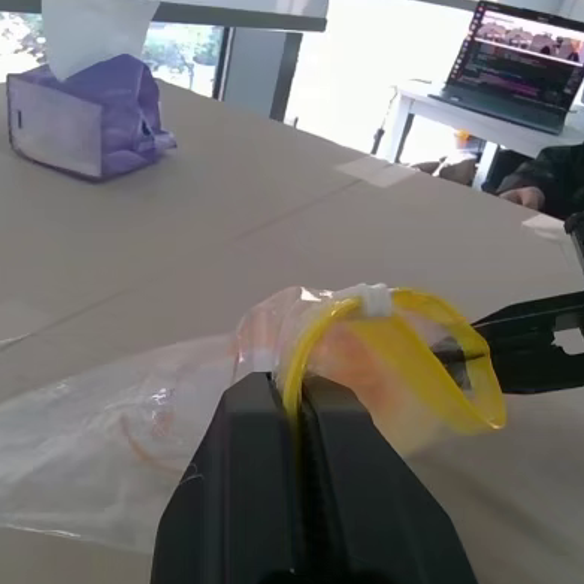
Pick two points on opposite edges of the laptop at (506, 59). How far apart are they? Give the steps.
Real span ≈ 28.6 cm
Opposite edges: (462, 46), (581, 82)
Span in the image = √((581 − 462)² + (82 − 46)²) = 124 px
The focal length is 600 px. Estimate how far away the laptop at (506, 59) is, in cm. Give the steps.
Distance = focal length × real span ÷ span in the image = 600 × 28.6 ÷ 124 = 138.4 cm
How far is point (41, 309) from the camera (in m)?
0.295
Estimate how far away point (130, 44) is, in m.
0.485
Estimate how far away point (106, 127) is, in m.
0.425
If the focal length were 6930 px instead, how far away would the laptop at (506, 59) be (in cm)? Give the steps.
Distance = focal length × real span ÷ span in the image = 6930 × 28.6 ÷ 124 = 1598.4 cm
